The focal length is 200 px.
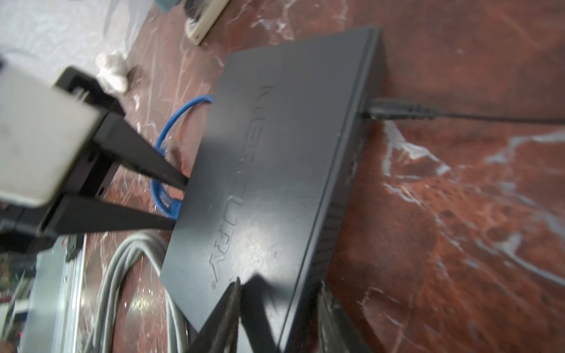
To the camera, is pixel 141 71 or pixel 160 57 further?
pixel 141 71

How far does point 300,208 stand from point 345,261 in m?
0.036

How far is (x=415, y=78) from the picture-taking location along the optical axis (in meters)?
0.094

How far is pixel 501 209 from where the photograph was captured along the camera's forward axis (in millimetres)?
69

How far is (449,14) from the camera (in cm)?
9.0

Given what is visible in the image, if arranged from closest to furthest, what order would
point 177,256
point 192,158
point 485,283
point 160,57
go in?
point 485,283, point 177,256, point 192,158, point 160,57

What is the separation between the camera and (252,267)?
3.73 inches

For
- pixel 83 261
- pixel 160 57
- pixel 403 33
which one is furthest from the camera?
pixel 83 261

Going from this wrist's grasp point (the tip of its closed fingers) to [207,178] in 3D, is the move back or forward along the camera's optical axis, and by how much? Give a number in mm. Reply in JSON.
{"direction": "forward", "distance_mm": 34}

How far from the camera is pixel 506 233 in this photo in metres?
0.068

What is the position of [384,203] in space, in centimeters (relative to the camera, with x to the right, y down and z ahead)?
(5.0, 1.1, 9.1)

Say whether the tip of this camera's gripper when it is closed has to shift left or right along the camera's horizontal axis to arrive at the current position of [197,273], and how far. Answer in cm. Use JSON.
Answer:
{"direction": "left", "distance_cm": 4.5}

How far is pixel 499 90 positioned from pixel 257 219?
4.29 inches

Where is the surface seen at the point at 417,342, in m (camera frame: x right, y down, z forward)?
(0.054, 0.059, 0.076)

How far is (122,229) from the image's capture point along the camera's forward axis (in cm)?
12.2

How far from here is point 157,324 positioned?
18.3 centimetres

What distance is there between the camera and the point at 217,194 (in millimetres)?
120

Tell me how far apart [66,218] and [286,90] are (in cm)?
13.2

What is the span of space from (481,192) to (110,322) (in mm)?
351

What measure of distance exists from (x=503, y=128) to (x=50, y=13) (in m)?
0.742

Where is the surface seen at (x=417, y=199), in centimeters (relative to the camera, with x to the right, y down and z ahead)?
(6.0, 0.9, 8.4)

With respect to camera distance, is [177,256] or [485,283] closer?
[485,283]

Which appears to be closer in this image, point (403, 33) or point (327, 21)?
point (403, 33)

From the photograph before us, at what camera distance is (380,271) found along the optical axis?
0.087 m

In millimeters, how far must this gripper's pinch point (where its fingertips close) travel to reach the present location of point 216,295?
33

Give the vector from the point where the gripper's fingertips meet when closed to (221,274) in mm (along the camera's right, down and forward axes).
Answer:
(-28, -3, 11)

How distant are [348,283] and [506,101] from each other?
91 millimetres
